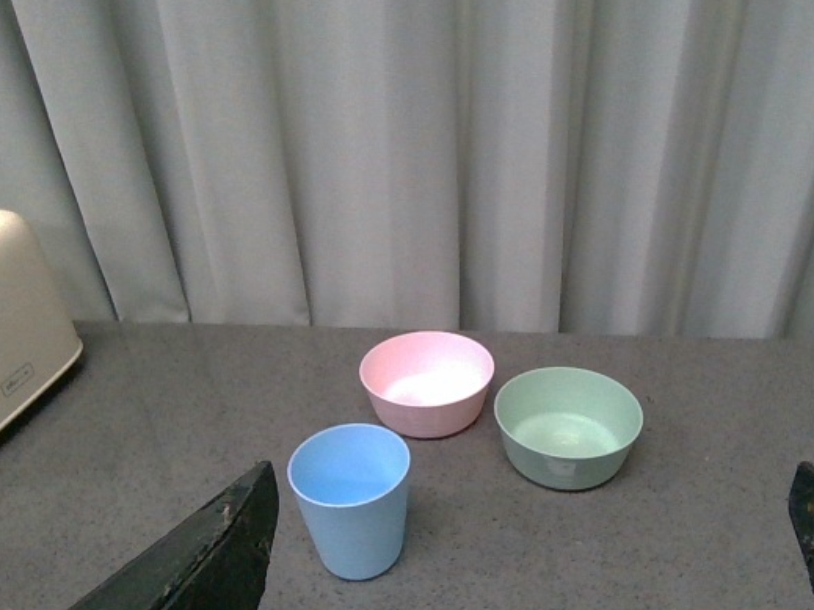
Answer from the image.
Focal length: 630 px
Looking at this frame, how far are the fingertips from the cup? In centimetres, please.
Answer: 36 centimeters
